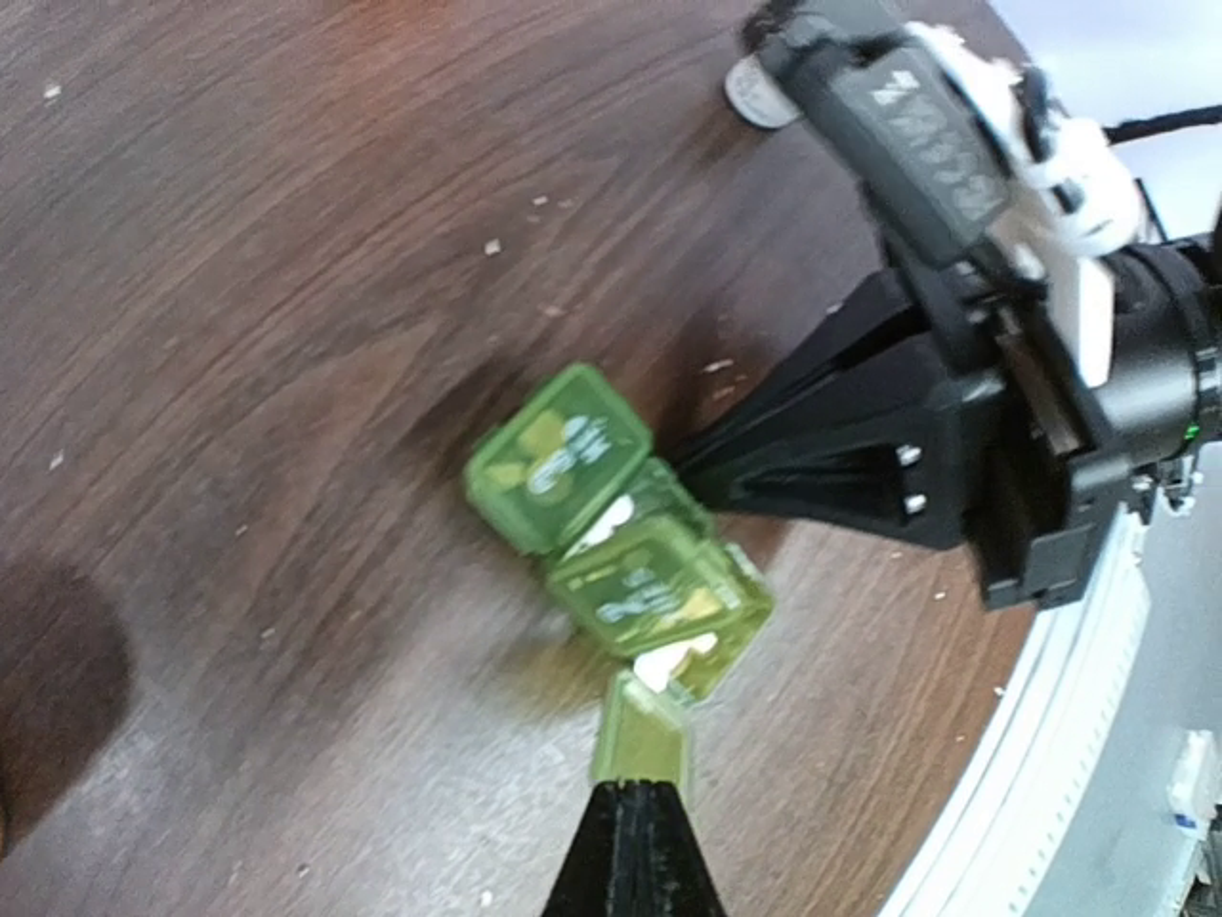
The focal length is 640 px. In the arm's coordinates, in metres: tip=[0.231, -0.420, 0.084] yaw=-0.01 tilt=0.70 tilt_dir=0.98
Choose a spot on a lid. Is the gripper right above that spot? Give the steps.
Lid: at (558, 463)
Where the gripper would land: (516, 717)
Gap right in the picture ≈ 0.002 m
Gap up in the picture ≈ 0.063 m
Picture right, in the arm's axes = (cos(yaw), sin(yaw)) = (cos(-0.01), sin(-0.01)) = (1.000, -0.010)
Picture up, in the arm's axes = (-sin(yaw), cos(yaw)) = (0.010, 1.000)
Move = gap right × picture right + gap up × picture up = 0.002 × (1.000, -0.010) + 0.063 × (0.010, 1.000) = (0.003, 0.063) m
New position = tip + move = (0.231, -0.420) + (0.003, 0.063) = (0.234, -0.357) m
Distance to move = √(0.003² + 0.063²) = 0.063 m
Lined up (within 0.02 m)? 0.063 ≥ 0.02, so no
